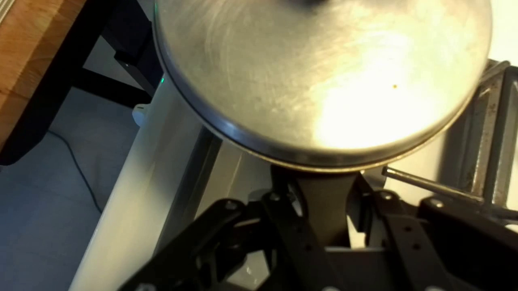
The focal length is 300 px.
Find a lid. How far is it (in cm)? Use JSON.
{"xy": [330, 81], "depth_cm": 11.6}
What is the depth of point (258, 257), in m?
0.24
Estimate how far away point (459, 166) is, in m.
0.24
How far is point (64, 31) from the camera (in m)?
0.38
